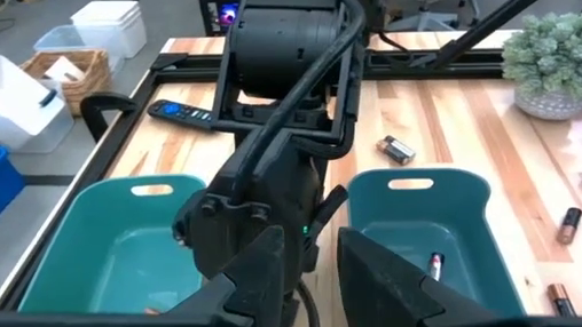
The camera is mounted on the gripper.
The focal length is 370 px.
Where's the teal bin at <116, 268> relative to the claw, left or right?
Left, as far as I can tell.
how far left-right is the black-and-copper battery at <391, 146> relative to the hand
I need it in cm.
14.6 centimetres to the right to line up with the black-and-copper battery at <391, 146>.
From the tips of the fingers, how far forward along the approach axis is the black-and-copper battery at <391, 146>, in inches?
Still 16.1 inches.
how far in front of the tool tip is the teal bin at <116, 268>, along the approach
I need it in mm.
About 265 millimetres.
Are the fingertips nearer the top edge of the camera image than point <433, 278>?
Yes.
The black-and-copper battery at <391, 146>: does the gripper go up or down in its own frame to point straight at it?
In the tool frame, pointing straight at the black-and-copper battery at <391, 146> requires the gripper to move down.
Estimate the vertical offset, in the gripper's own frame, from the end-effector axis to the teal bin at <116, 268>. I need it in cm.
The TCP, moving up or down in the gripper's own frame to center on the teal bin at <116, 268>, needs to go 18.4 centimetres down.
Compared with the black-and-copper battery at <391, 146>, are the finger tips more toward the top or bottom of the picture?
The finger tips are nearer the bottom of the picture than the black-and-copper battery at <391, 146>.
